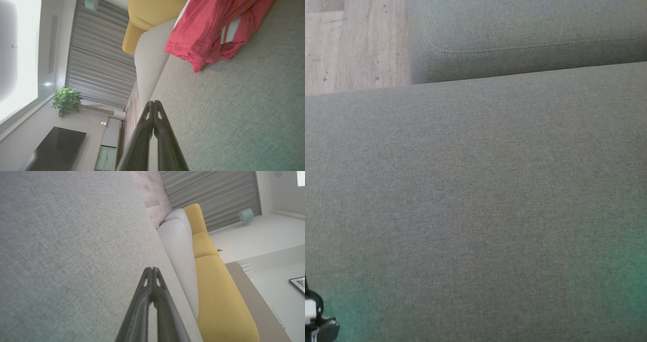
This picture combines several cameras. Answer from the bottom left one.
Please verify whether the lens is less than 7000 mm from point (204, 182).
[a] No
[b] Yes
[b]
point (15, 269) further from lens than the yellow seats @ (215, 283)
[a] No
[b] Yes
[a]
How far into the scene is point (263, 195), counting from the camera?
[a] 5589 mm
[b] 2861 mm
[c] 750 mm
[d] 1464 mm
[b]
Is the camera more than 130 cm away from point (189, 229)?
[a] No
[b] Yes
[b]
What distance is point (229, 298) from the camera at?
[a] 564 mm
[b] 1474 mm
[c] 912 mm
[c]
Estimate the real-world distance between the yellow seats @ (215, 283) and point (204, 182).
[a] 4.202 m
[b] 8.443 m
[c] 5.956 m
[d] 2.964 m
[d]
